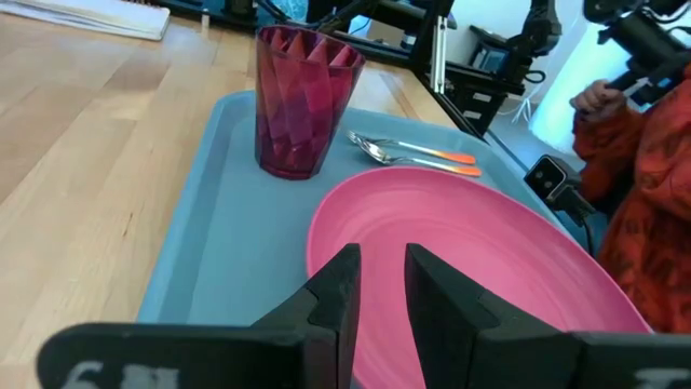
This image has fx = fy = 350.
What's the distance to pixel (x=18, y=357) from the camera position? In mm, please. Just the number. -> 165
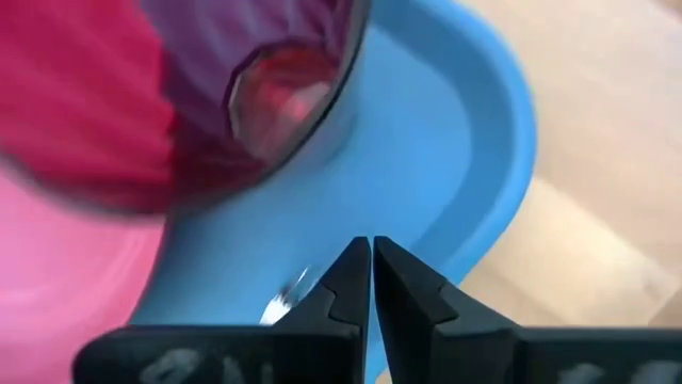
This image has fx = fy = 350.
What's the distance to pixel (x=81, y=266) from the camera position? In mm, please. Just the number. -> 186
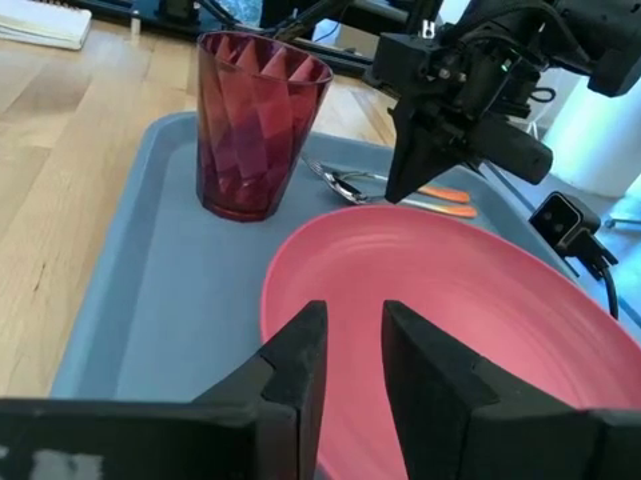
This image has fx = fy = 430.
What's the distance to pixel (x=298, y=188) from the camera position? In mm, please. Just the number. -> 396
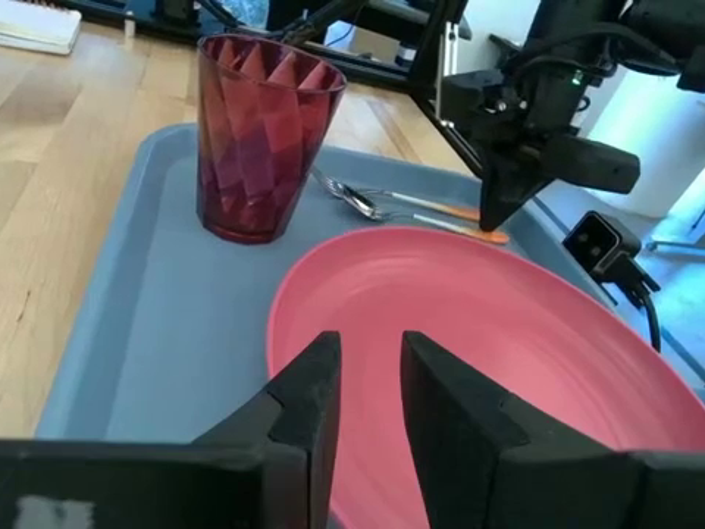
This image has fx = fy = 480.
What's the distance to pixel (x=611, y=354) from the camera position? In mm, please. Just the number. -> 317
